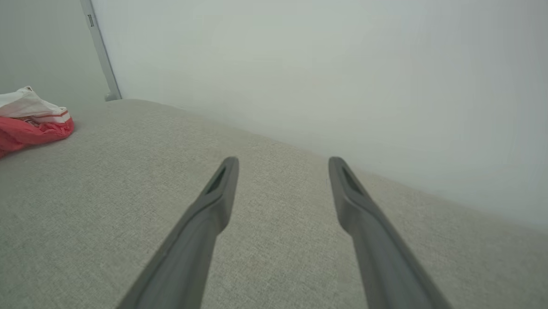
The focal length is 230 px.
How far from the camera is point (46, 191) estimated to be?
27.4 centimetres

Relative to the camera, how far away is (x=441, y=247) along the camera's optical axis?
0.767 ft

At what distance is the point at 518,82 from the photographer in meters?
0.32

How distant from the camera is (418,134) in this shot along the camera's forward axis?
42.4 centimetres

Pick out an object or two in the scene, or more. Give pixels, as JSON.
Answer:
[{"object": "garment", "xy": [22, 124]}]

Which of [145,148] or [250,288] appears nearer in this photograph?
[250,288]

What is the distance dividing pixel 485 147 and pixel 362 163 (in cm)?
22.1

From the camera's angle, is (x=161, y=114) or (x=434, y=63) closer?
(x=434, y=63)

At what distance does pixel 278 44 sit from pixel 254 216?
384 mm

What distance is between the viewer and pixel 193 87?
26.71 inches

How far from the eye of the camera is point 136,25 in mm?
682

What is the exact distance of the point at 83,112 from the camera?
0.48 meters

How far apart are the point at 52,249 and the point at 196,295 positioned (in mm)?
246

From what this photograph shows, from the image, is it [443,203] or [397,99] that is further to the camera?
[397,99]

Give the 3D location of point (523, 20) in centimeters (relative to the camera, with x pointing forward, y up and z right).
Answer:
(28.5, 19.0, 35.4)

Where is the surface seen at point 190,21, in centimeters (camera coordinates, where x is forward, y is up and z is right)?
(57.3, 33.9, -21.3)

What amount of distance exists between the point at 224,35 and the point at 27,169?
44.6 centimetres

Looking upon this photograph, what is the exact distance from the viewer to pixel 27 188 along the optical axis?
0.28 meters
